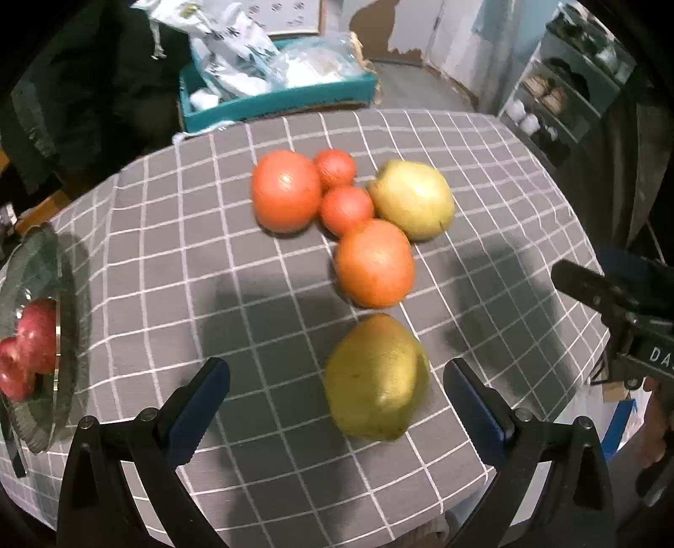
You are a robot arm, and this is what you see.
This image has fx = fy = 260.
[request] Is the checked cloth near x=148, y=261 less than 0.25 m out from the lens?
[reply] yes
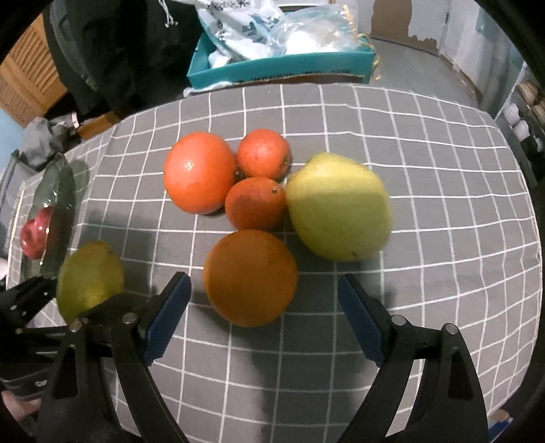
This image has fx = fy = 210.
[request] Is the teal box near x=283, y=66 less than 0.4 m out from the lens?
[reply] yes
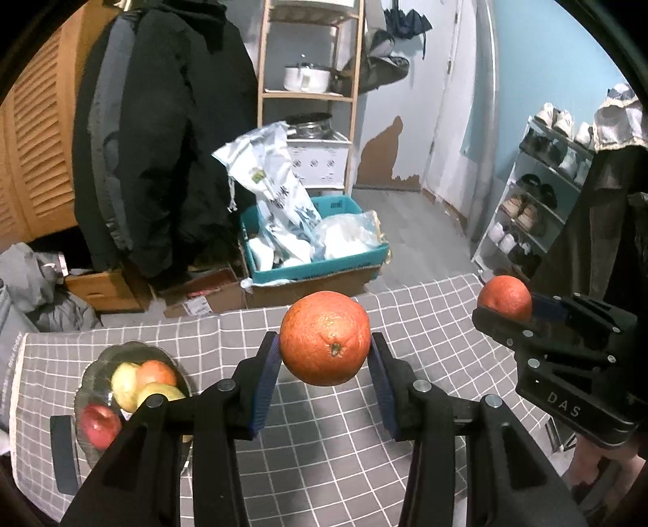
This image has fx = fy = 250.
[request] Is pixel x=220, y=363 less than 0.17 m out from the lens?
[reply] no
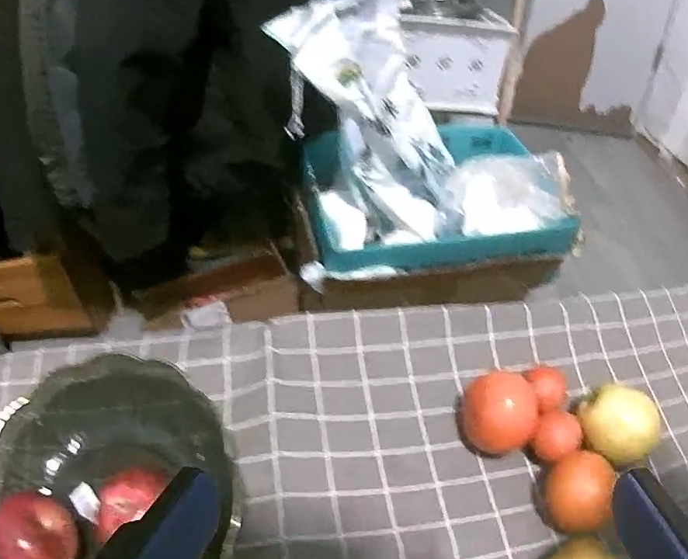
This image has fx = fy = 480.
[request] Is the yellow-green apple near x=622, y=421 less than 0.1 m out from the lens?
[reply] no
